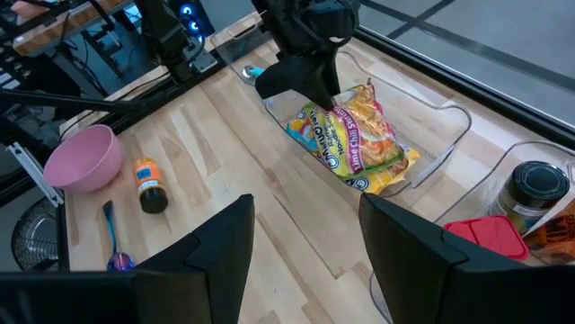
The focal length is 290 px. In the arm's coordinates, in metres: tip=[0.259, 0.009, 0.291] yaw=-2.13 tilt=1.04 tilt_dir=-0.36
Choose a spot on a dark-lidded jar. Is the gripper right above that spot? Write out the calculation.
Dark-lidded jar: at (536, 187)
Where the gripper would land: below the picture
Gap right in the picture: about 0.173 m
Gap up in the picture: about 0.097 m
Picture right, in the arm's axes = (cos(yaw), sin(yaw)) = (cos(-2.13), sin(-2.13)) = (-0.531, -0.848)
Picture up, in the arm's axes = (-sin(yaw), cos(yaw)) = (0.848, -0.531)
Move = gap right * picture right + gap up * picture up = 0.173 * (-0.531, -0.848) + 0.097 * (0.848, -0.531) = (-0.010, -0.198) m
Goal = tip + move = (0.259, 0.009) + (-0.010, -0.198) = (0.249, -0.189) m
Distance to move = sqrt((-0.010)^2 + (-0.198)^2) = 0.198 m
Lined up (within 0.02 m)? 0.198 >= 0.02, so no
